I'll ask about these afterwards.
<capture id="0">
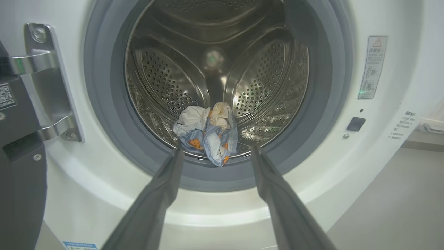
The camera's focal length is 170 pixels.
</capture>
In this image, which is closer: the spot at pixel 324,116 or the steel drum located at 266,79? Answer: the spot at pixel 324,116
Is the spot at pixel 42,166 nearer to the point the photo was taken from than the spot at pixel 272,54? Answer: yes
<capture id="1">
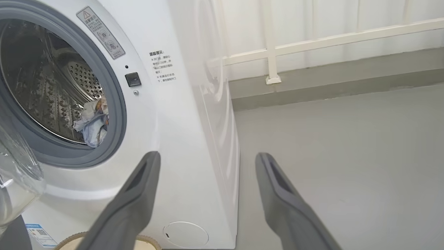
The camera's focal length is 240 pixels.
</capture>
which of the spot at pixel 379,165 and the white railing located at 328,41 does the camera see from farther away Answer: the white railing located at 328,41
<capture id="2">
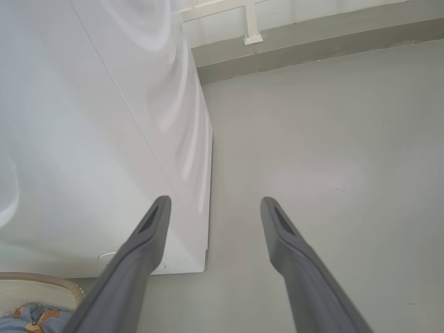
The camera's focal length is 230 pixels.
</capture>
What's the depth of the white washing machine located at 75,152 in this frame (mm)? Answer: approximately 185 millimeters
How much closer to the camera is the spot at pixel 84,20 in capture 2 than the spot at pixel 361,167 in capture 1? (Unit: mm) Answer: 583 millimeters
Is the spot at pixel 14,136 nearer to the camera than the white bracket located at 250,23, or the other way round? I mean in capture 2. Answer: the spot at pixel 14,136
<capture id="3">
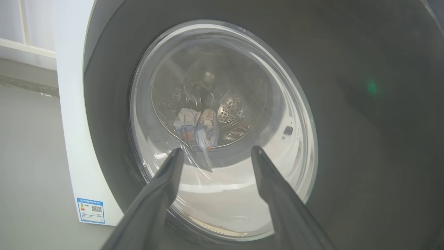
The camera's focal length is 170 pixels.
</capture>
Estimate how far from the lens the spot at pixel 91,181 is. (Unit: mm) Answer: approximately 414 millimeters
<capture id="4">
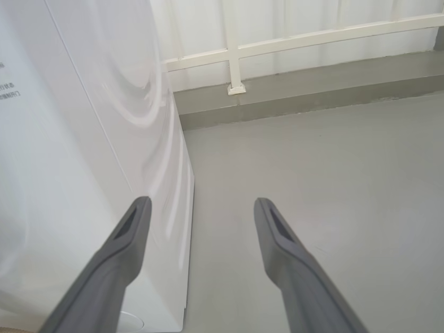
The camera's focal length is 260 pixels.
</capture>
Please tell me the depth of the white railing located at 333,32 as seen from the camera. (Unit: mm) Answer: approximately 917 millimeters
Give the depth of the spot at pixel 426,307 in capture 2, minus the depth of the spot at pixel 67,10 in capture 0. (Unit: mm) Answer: 169 millimeters
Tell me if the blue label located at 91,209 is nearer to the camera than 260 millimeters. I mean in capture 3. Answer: no
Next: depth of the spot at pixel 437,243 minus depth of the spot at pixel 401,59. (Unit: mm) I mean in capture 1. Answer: approximately -641 millimeters
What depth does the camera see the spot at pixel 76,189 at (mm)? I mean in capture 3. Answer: approximately 423 millimeters
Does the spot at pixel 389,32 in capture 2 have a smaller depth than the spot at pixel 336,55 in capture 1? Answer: yes
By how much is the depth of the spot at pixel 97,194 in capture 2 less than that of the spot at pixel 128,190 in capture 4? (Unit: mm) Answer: 53 millimeters
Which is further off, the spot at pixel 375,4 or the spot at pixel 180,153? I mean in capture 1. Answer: the spot at pixel 375,4
